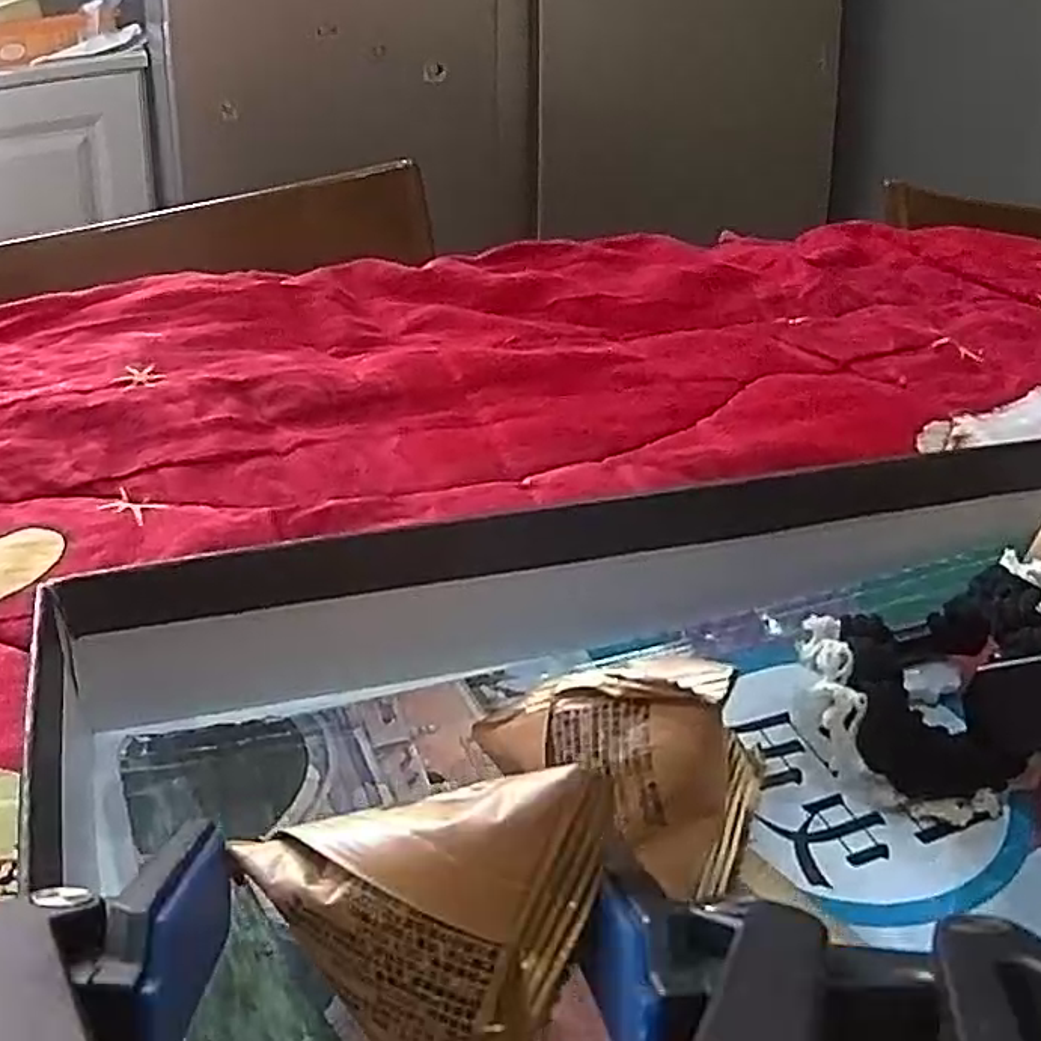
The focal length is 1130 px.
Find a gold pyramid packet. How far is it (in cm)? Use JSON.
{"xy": [448, 910], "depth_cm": 13.5}
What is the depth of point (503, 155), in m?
1.332
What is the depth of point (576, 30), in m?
1.275
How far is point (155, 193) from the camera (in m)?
1.598
